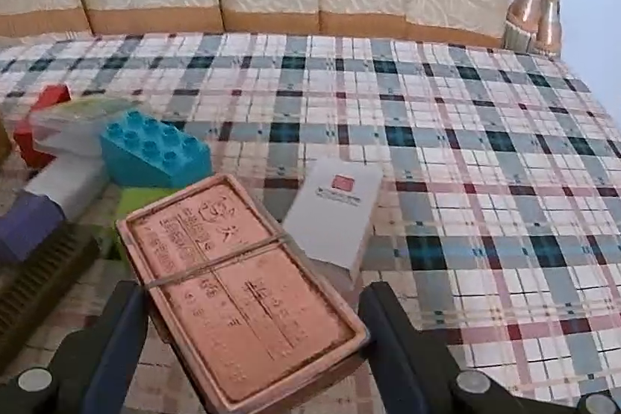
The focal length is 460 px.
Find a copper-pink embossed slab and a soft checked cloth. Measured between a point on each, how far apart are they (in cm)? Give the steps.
Copper-pink embossed slab: at (247, 292), depth: about 11.4 cm
Soft checked cloth: at (508, 180), depth: about 28.3 cm
Difference across the image: about 18.1 cm
Depth difference = 28.3 - 11.4 = 16.9 cm
Straight-line distance = sqrt(difference across the image^2 + depth difference^2) = sqrt(18.1^2 + 16.9^2) = 24.8 cm
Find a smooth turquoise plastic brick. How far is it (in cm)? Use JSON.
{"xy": [157, 151], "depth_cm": 24.9}
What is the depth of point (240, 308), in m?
0.111
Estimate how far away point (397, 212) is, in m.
0.265
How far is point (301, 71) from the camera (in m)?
0.395
